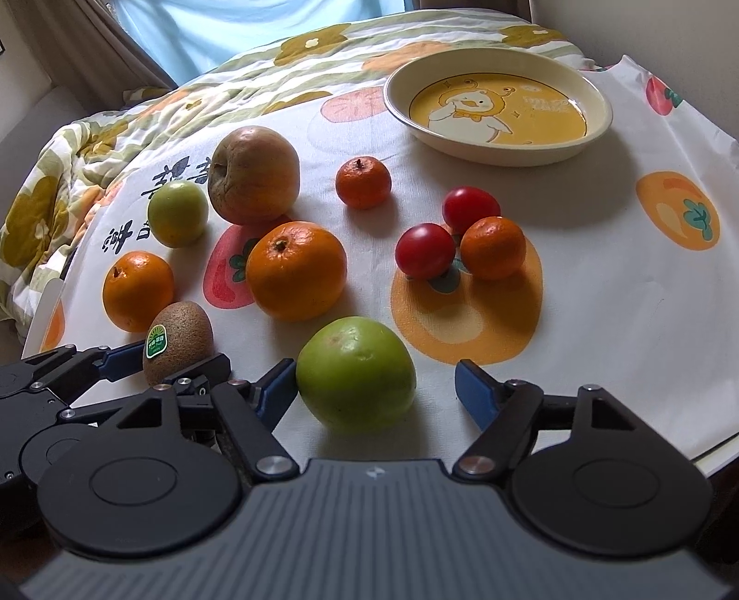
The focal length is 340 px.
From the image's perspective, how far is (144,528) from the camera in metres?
0.03

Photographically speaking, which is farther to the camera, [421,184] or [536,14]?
[536,14]

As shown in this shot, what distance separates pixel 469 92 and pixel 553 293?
22.7 cm

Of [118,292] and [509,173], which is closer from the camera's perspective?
[118,292]

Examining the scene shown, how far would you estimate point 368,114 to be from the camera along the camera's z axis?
31.2 centimetres

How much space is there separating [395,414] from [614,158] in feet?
0.88

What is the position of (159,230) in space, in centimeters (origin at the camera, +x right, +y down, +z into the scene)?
(-17.2, -4.3, 23.7)

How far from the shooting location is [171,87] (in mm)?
1305

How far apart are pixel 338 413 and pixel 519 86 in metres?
0.34

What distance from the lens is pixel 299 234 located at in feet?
0.60

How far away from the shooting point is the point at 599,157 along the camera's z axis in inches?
8.90

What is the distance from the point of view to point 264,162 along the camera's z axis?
0.679 feet

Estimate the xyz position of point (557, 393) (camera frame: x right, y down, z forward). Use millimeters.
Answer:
(93, 55, 150)

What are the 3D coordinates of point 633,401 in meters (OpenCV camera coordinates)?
(0.138, 0.062, 0.135)

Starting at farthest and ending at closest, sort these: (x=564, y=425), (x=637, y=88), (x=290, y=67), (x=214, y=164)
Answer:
(x=290, y=67), (x=637, y=88), (x=214, y=164), (x=564, y=425)

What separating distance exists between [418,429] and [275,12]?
66.55 inches

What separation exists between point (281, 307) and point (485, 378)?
114mm

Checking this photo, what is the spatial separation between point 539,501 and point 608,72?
18.83 inches

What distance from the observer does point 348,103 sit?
0.33 metres

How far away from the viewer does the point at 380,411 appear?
0.12 m

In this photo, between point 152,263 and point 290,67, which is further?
point 290,67

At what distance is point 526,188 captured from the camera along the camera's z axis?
22.3cm

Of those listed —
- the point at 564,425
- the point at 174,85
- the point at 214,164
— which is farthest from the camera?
the point at 174,85
